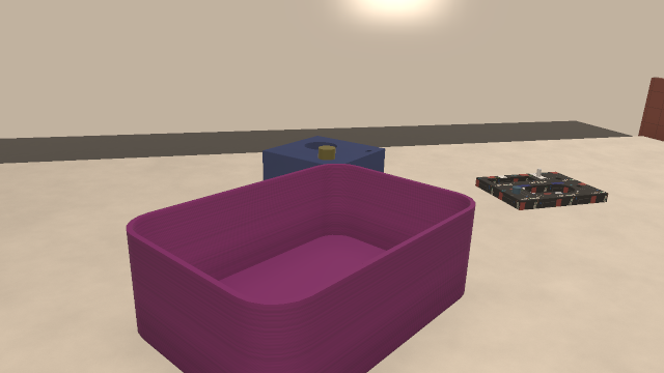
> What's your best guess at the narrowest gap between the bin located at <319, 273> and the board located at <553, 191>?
about 23 centimeters
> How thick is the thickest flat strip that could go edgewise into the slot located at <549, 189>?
about 4 centimeters
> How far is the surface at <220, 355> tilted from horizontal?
about 90°
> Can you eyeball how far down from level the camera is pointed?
about 19°
